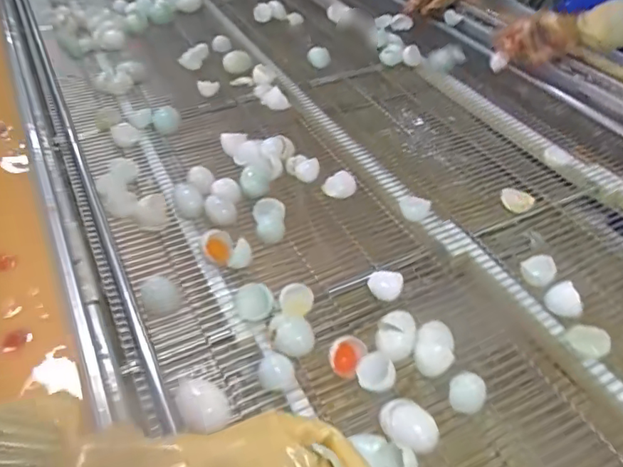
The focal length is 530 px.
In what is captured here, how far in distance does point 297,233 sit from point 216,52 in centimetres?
52.5

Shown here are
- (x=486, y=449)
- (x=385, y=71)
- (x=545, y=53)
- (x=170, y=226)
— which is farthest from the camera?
(x=385, y=71)

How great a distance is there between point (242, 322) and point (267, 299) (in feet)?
0.138

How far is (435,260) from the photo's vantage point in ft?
2.526

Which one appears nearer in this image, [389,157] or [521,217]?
[521,217]

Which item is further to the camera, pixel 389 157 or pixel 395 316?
pixel 389 157

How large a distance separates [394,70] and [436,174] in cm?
25.2

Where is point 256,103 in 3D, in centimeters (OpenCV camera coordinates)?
(-10.8, -25.7, 104.3)

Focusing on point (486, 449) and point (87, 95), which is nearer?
point (486, 449)

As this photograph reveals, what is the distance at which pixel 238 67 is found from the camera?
1.092 m

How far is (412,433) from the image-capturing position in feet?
1.757

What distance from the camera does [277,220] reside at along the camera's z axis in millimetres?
780

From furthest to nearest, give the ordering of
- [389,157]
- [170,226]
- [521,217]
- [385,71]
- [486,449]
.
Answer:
[389,157]
[385,71]
[521,217]
[170,226]
[486,449]

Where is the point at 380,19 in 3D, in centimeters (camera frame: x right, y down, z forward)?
(17.1, -52.9, 130.5)

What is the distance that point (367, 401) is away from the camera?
0.599 m

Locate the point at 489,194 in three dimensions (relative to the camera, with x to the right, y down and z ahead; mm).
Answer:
(354, -77, 1050)

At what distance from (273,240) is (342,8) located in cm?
83.2

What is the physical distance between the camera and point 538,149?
36.93 inches

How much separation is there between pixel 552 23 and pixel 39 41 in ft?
3.561

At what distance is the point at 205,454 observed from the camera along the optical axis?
32.9 cm

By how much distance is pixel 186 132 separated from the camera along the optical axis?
975 mm

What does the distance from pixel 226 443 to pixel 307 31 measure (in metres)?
1.278

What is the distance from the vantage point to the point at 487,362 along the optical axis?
2.065 feet
